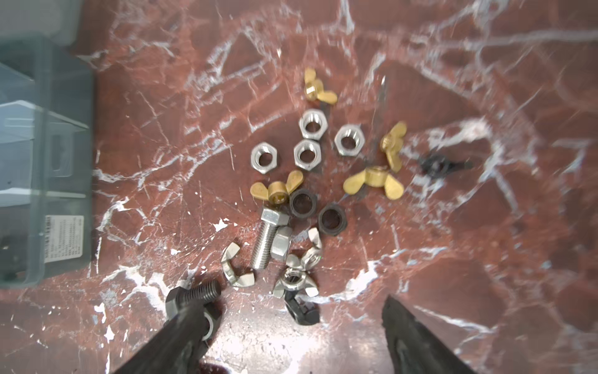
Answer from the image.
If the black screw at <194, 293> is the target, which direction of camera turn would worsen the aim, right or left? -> right
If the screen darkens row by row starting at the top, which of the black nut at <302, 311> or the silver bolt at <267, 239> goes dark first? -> the silver bolt
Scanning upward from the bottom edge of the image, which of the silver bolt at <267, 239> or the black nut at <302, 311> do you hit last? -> the silver bolt
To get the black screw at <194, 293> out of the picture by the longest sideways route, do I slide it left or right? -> right
